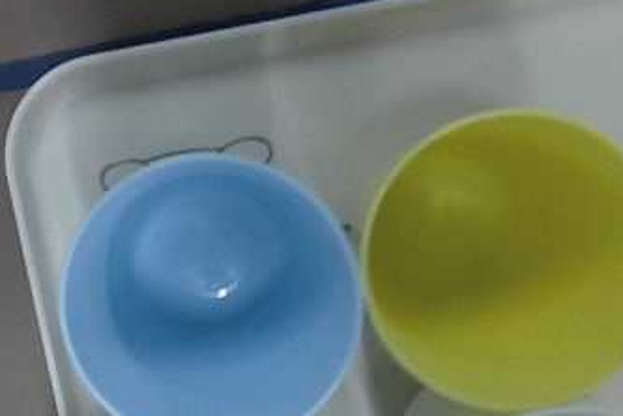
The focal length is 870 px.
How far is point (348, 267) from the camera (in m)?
0.220
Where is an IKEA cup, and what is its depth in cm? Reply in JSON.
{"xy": [210, 297], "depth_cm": 28.2}
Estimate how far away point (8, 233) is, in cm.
28.5
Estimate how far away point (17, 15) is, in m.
0.278
